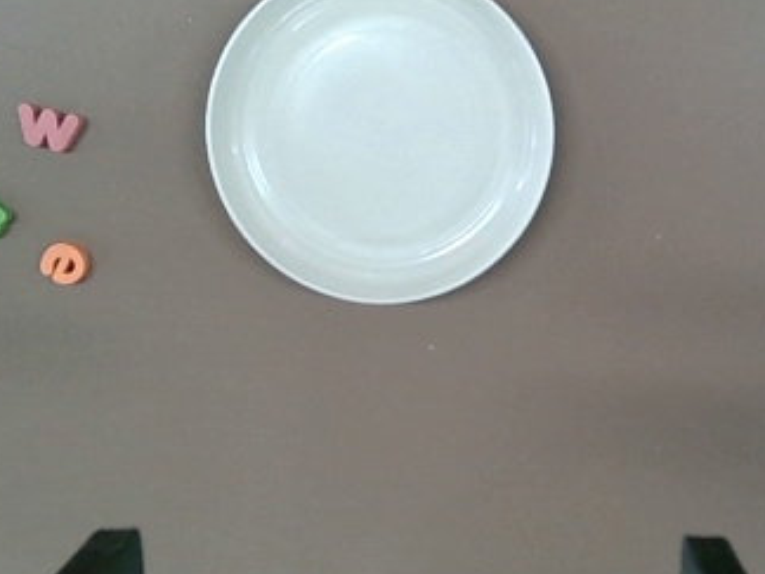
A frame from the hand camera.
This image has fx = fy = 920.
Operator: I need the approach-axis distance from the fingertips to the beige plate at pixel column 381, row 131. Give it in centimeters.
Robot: about 38.9 cm
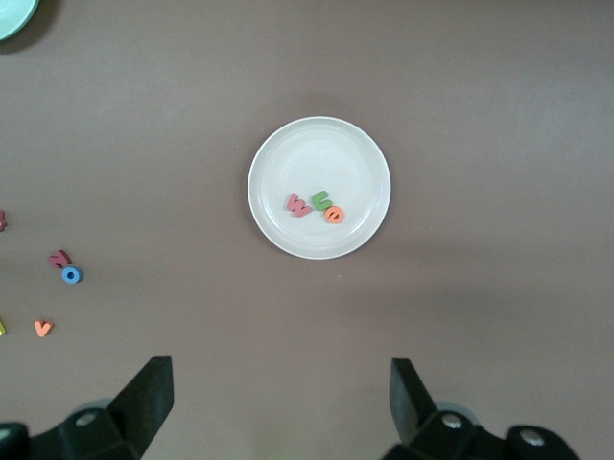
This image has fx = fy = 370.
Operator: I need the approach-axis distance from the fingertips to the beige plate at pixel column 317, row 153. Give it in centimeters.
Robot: about 37.5 cm
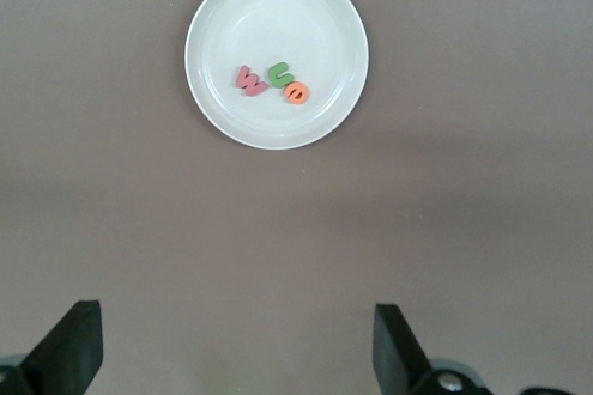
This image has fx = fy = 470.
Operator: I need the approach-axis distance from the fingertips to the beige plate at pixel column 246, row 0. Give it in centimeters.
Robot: about 35.7 cm
